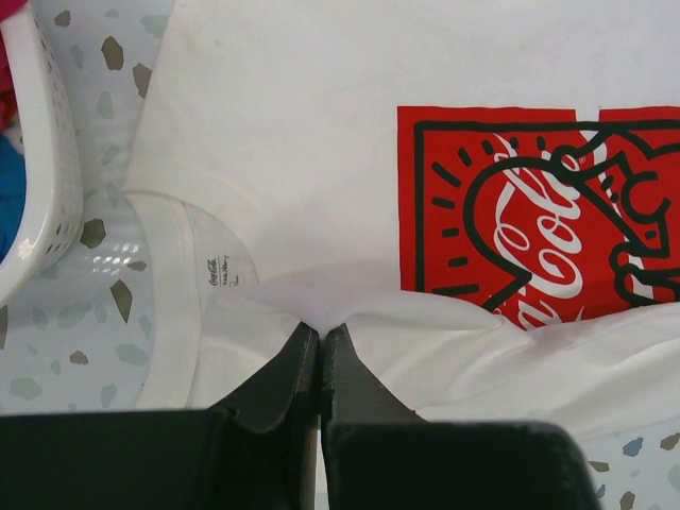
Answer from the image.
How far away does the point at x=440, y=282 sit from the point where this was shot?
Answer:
0.287 meters
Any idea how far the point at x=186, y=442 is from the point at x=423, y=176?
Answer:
0.268 meters
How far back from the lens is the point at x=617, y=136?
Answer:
0.300 meters
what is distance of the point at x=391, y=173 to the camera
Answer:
0.279 meters
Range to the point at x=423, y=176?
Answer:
0.282 meters
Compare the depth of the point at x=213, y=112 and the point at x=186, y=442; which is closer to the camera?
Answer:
the point at x=186, y=442
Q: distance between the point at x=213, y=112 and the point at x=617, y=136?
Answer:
0.286 meters
